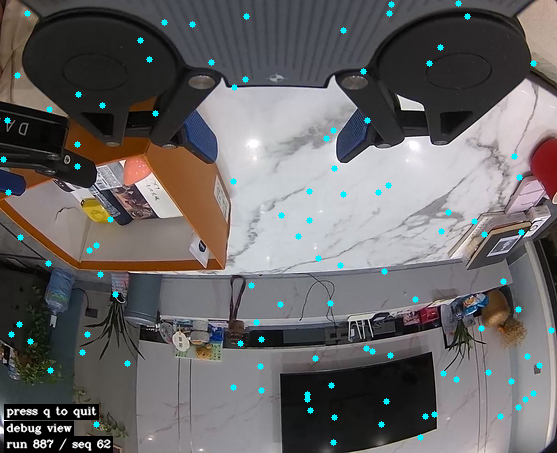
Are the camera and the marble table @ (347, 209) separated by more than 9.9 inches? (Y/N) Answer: Y
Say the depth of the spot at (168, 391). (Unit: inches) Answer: 61.7 inches
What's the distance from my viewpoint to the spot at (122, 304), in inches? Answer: 70.0 inches
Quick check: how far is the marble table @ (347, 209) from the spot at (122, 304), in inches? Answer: 81.3 inches
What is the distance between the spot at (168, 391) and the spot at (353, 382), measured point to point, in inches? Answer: 55.0 inches
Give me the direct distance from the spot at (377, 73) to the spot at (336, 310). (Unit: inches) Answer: 70.0 inches
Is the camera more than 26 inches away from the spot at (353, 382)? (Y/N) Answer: Y
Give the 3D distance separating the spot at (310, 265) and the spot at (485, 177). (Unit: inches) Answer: 17.3 inches
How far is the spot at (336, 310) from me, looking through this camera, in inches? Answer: 65.6 inches
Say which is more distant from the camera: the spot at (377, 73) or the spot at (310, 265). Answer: the spot at (310, 265)
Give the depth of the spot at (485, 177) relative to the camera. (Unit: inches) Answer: 13.6 inches
